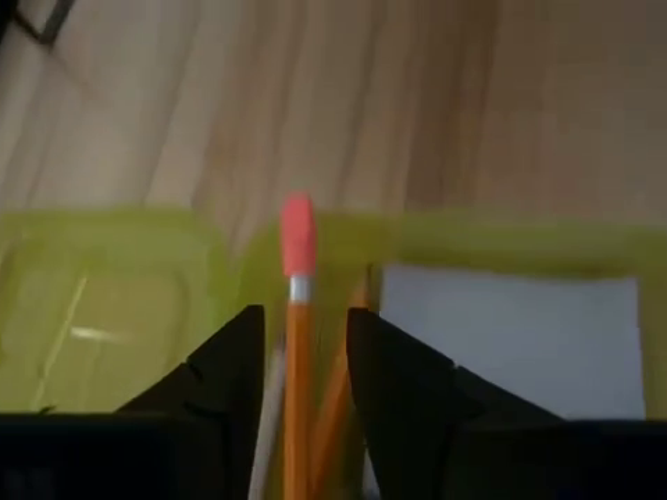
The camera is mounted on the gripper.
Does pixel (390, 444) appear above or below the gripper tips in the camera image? below
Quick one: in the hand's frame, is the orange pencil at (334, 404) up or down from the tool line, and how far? down 4.5 centimeters
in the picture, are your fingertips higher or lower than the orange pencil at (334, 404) higher
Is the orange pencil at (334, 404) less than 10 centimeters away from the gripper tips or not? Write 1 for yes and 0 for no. 1
